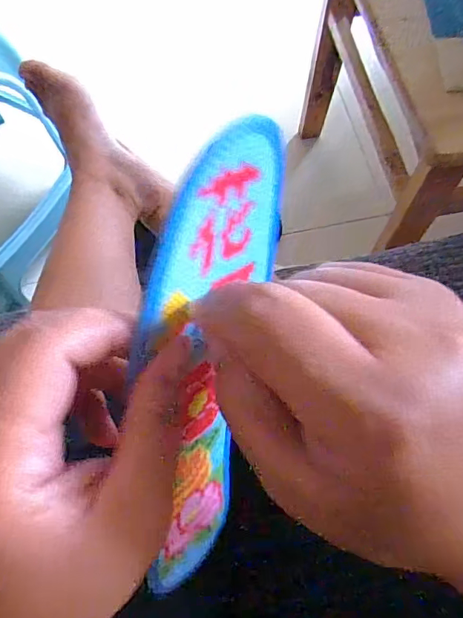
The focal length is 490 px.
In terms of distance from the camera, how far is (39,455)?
0.13 meters

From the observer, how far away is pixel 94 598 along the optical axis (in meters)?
0.15

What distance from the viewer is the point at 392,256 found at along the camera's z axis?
547mm

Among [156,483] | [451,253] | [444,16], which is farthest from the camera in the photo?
[444,16]

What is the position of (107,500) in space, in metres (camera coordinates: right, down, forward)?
(-0.037, 0.058, 0.147)

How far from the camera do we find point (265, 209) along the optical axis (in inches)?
7.14

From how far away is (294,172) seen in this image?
1101 millimetres

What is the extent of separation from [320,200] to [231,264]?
3.123ft

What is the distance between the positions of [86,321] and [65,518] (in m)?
0.06

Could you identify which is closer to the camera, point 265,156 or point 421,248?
point 265,156

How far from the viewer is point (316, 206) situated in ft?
3.59

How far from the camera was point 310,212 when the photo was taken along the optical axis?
3.634ft

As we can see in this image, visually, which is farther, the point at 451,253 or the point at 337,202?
the point at 337,202

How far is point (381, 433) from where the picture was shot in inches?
4.43

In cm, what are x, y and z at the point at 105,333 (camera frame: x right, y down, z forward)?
(-3.8, 0.7, 14.6)

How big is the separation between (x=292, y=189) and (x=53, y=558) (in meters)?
1.06

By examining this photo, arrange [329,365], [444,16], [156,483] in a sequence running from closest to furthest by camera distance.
[329,365] → [156,483] → [444,16]

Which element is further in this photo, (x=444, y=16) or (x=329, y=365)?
(x=444, y=16)

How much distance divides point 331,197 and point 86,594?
1005 millimetres

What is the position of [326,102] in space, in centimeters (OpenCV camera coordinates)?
(19.5, -42.2, 99.5)

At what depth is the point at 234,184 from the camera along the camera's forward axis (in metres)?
0.16

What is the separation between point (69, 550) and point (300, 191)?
104.4 cm

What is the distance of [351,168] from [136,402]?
95.4 centimetres
